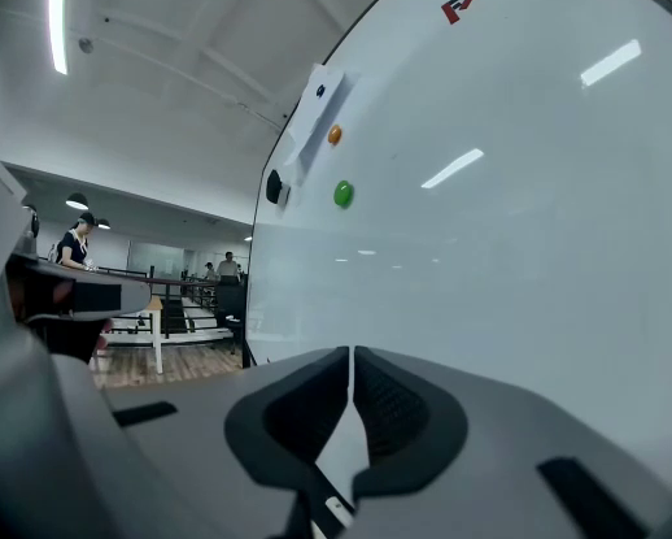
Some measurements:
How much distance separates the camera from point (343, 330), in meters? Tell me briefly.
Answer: Looks like 0.21 metres.
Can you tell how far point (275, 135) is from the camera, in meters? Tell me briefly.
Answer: I'd estimate 3.05 metres.
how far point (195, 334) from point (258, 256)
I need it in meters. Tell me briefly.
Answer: Just about 3.36 metres.
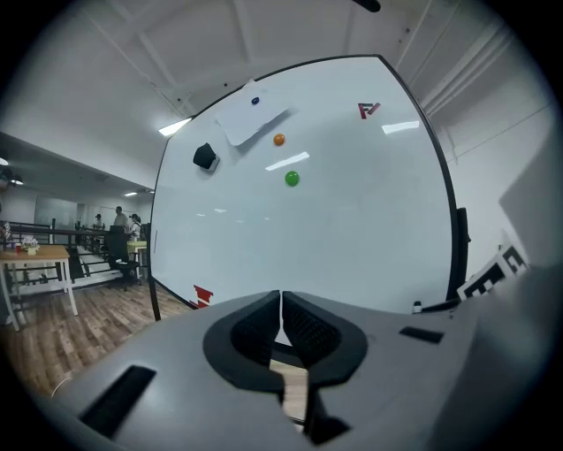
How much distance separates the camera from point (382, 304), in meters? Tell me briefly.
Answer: Looks like 0.20 metres.
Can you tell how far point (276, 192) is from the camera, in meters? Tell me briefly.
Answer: I'd estimate 0.30 metres.
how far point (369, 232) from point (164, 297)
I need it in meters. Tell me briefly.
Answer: Just about 2.96 metres.
